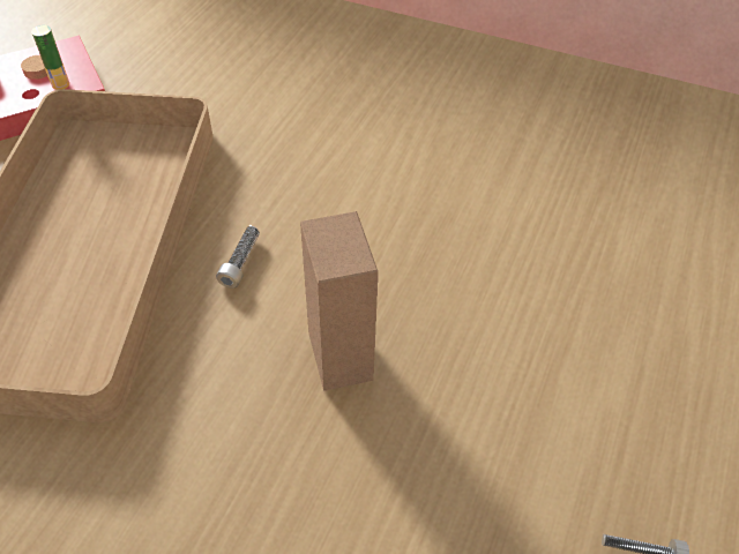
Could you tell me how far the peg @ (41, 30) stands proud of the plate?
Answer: roughly 1.9 inches
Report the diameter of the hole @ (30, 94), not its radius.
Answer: roughly 0.6 inches
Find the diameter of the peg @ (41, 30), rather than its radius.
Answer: roughly 0.6 inches
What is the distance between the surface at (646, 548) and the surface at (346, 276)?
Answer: roughly 7.7 inches
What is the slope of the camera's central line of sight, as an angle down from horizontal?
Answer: roughly 51°
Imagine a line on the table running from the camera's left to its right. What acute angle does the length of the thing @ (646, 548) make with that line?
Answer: roughly 11°
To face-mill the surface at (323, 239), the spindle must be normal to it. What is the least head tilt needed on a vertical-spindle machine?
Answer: roughly 0°
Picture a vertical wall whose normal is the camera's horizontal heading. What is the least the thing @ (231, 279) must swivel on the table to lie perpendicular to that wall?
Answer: roughly 14°
